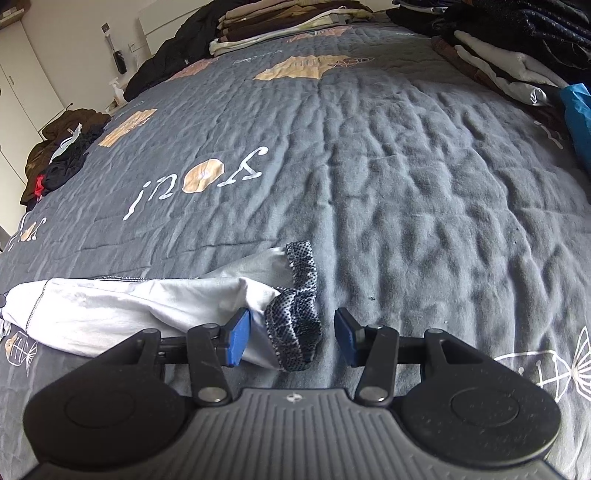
> From the camera, how far is point (383, 47)?
0.529 meters
> Camera-wise, point (464, 240) or point (246, 326), which is closer?
point (246, 326)
> What depth would a depth sensor at the camera report for point (349, 240)?
0.206 meters
